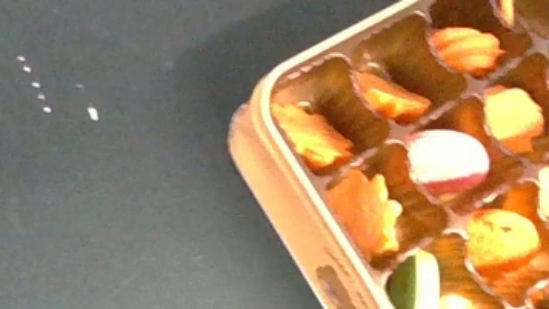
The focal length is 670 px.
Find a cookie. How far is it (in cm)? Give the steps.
Location: (502, 234)
Opposite edges: (497, 209), (507, 262)
Apparent size = sqrt((507 - 497)^2 + (262 - 209)^2) = 54 px
Physical size: about 2.4 cm
Depth = focal length * physical size / apparent size = 670 * 2.4 / 54 = 29.8 cm
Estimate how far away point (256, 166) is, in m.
0.288
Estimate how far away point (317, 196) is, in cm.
25.5
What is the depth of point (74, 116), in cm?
30.1
